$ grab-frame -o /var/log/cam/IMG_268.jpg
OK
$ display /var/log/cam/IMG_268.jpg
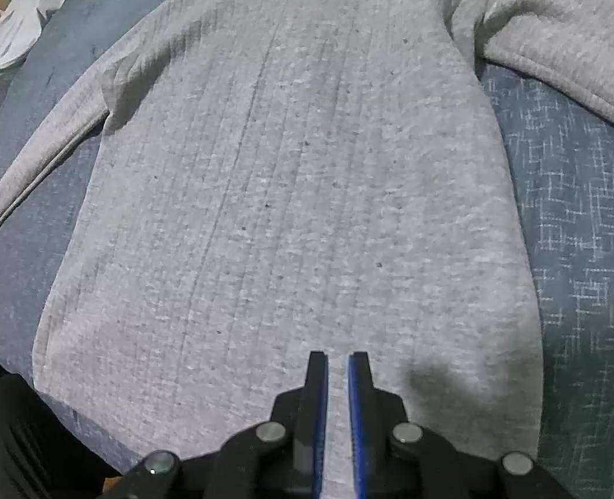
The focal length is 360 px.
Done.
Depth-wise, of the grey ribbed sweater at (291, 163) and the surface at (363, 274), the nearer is the surface at (363, 274).
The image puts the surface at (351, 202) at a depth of 22cm.
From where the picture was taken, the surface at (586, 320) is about 15cm away.
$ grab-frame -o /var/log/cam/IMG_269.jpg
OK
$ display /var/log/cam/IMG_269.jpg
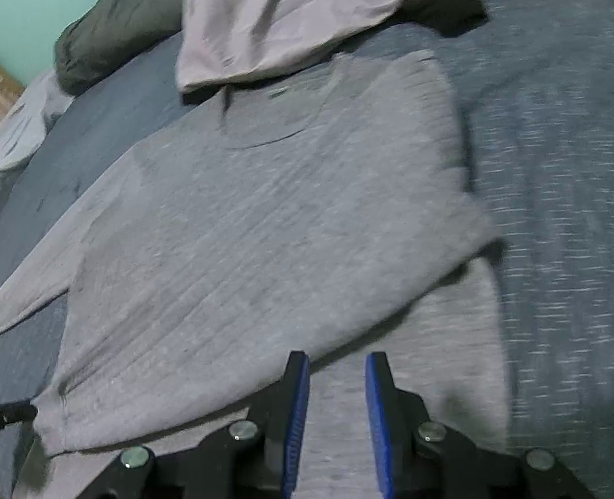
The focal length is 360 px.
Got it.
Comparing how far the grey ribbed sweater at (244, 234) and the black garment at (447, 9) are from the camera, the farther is the black garment.
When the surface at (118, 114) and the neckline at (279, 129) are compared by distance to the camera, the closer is the neckline at (279, 129).
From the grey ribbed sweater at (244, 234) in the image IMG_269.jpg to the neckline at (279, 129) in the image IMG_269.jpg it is 13cm.
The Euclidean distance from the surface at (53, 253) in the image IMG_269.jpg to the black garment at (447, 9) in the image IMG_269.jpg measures 64cm.
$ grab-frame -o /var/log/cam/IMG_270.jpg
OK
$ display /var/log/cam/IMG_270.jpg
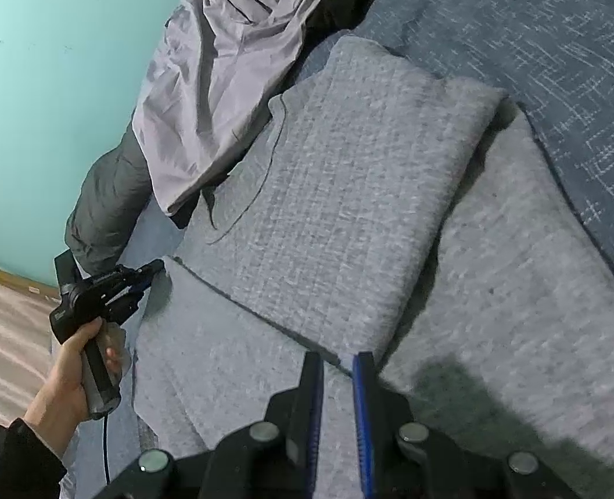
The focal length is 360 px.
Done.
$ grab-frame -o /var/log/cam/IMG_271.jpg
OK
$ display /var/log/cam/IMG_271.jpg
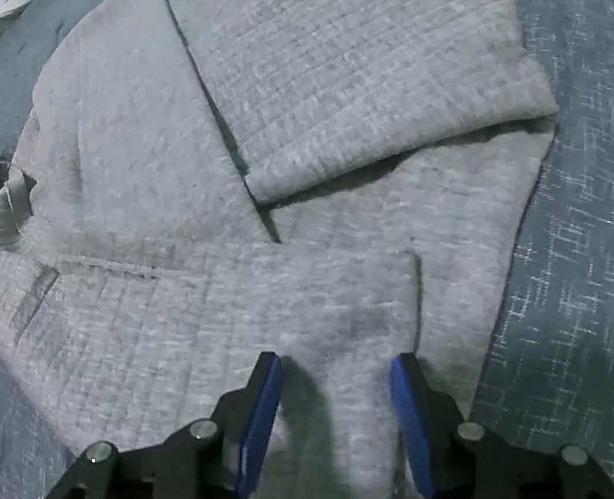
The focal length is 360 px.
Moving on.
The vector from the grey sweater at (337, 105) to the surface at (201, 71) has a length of 11cm.
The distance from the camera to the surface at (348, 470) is 10cm.
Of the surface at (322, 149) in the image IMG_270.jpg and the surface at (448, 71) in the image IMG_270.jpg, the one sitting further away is the surface at (322, 149) in the image IMG_270.jpg.
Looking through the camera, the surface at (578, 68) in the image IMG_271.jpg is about 15cm away.
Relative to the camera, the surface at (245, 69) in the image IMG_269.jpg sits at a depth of 43cm.
